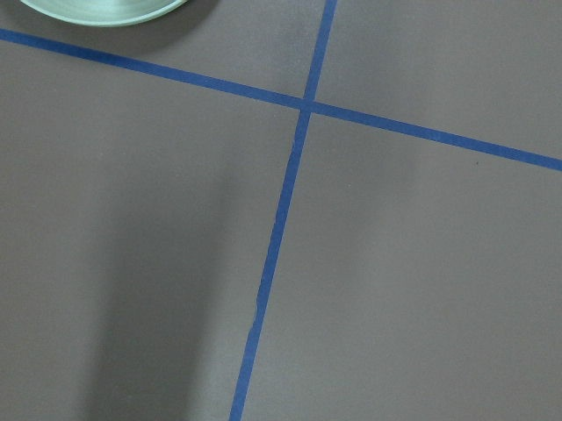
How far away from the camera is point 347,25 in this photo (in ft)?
1.22

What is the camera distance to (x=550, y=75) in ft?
1.24

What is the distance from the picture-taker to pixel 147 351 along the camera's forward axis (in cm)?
35.0

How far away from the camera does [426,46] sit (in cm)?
37.5

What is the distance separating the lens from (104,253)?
0.35 meters

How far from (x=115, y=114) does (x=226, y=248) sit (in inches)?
6.07

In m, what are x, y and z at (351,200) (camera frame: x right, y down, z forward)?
(0.063, -0.008, 0.365)

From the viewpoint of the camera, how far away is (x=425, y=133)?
0.37 metres

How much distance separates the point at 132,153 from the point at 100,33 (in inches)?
4.40

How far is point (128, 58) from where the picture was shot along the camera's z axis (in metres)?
0.36

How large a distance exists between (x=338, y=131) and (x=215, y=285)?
0.18 metres

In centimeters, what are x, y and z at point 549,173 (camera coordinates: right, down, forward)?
(24.8, -3.3, 37.4)

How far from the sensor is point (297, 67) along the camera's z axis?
0.37 metres

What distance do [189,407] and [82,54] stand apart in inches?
12.77

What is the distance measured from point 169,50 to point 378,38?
0.19 meters

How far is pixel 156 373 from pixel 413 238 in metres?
0.26

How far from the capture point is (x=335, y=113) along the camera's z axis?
0.37 metres

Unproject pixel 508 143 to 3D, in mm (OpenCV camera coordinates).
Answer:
(210, -61, 374)
